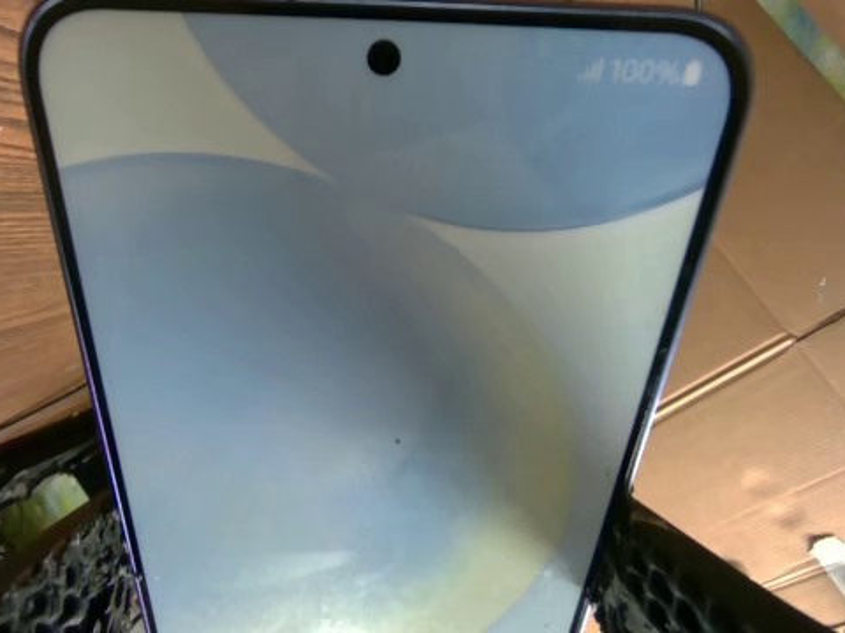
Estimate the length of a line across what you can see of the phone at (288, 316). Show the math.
Real size: about 7.3 cm
Opposite edges: (76, 316), (680, 316)
Apparent size = 680 - 76 = 604 px
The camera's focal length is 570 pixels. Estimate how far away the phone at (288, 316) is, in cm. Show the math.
Depth = focal length * real size / apparent size = 570 * 7.3 / 604 = 6.9 cm
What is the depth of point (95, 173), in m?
0.06
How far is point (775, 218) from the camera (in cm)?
78.0
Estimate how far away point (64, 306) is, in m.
0.32
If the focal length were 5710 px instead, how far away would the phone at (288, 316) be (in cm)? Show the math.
Depth = focal length * real size / apparent size = 5710 * 7.3 / 604 = 69.0 cm
